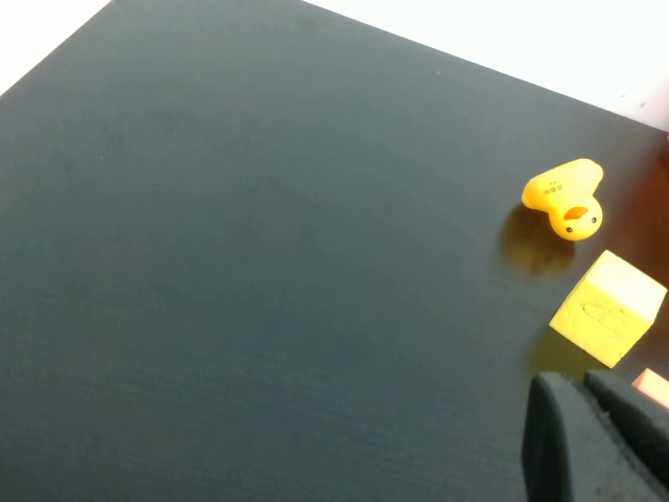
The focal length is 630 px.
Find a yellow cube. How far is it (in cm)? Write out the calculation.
Pixel: (608, 310)
Edge pixels: (583, 349), (637, 269)
Apparent size = √((637 − 583)² + (349 − 269)²) = 97 px
Real size ≈ 4.9 cm
Depth = focal length × real size / apparent size = 630 × 4.9 / 97 = 31.8 cm
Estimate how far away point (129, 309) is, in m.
0.263
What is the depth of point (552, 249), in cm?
38.9
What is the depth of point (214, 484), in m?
0.220
